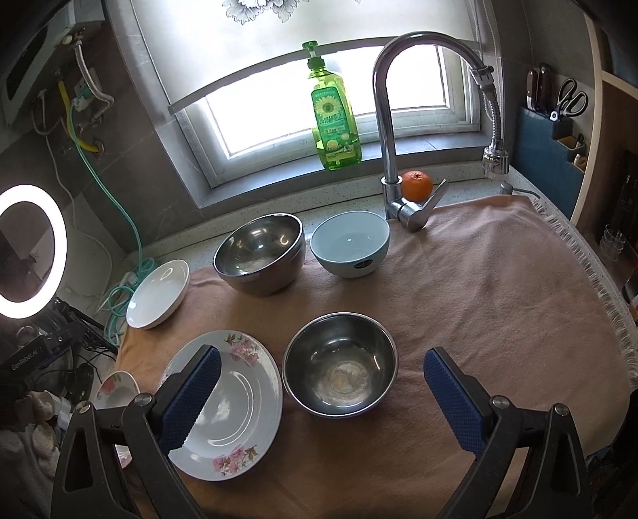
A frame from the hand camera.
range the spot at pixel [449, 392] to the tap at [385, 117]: 35.1 cm
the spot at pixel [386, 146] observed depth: 34.6 cm
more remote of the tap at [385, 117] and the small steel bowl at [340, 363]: The tap
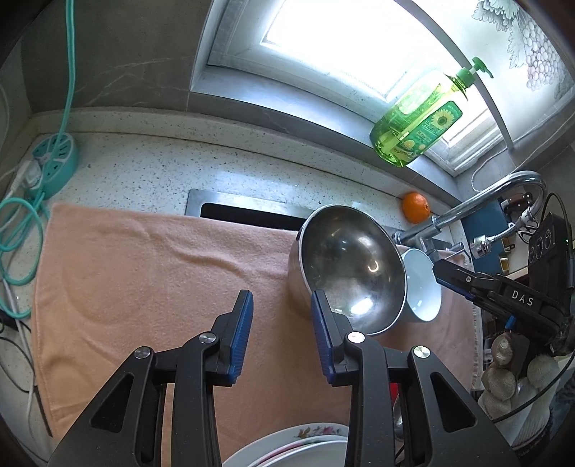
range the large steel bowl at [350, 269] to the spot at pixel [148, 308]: 22.3 cm
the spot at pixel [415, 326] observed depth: 30.9 cm
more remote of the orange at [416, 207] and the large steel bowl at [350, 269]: The orange
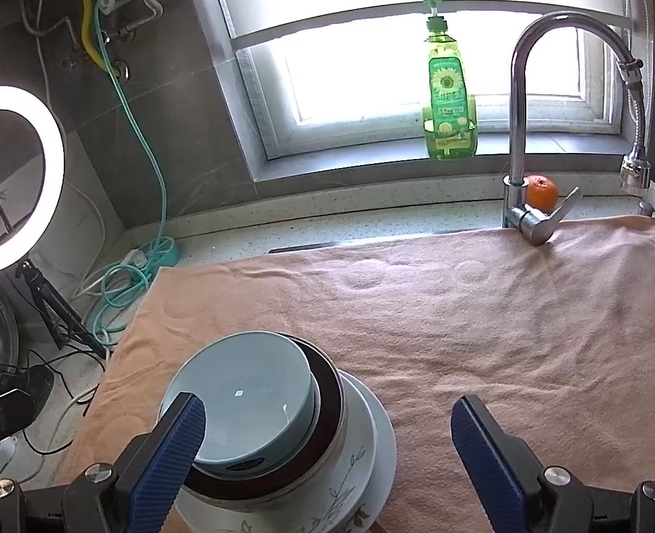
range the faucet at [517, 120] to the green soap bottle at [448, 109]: 15.0 cm
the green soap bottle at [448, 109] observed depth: 53.7 cm
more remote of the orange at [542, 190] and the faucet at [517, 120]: The orange
